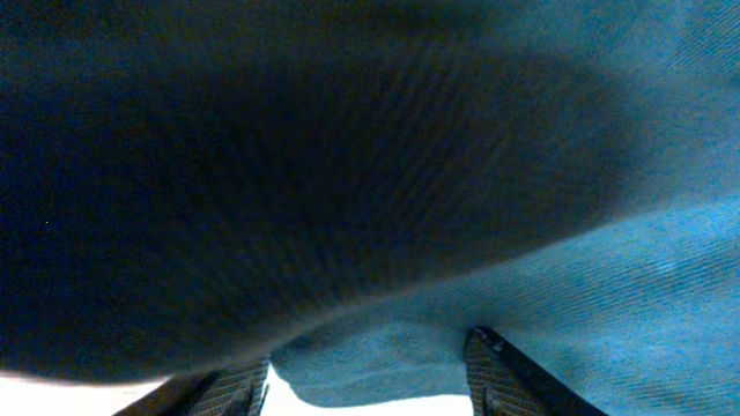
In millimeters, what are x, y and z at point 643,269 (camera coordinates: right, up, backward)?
(74, -17, -102)

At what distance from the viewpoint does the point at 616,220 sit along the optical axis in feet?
0.327

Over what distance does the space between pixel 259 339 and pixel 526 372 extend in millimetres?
61

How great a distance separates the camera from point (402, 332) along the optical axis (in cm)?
10.8

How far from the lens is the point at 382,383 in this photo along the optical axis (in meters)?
0.116

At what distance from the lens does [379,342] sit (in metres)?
0.108

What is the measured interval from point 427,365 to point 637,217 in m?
0.072

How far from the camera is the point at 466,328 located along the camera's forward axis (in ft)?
0.356

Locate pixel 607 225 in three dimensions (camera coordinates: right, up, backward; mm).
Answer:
(63, -5, -100)

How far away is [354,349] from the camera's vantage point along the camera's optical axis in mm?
107

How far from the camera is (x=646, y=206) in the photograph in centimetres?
9.8

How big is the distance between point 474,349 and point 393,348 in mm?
27

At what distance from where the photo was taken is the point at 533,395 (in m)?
0.061

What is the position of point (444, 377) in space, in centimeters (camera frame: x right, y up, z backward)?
(2.3, -5.3, -11.8)

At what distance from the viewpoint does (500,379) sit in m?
0.074
